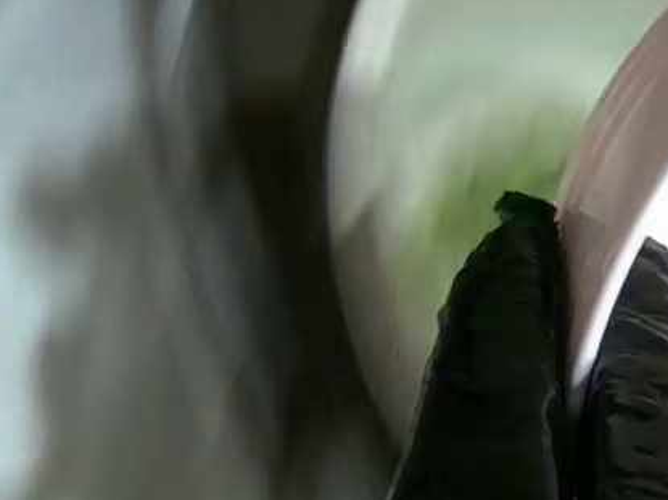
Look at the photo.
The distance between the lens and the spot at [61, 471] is 365 mm.
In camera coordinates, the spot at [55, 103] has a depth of 407 mm.
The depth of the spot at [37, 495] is 360 mm.
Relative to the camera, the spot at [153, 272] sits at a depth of 398 mm.
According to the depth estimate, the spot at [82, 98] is 410 mm from the camera.
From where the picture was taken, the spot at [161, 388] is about 383 mm away.
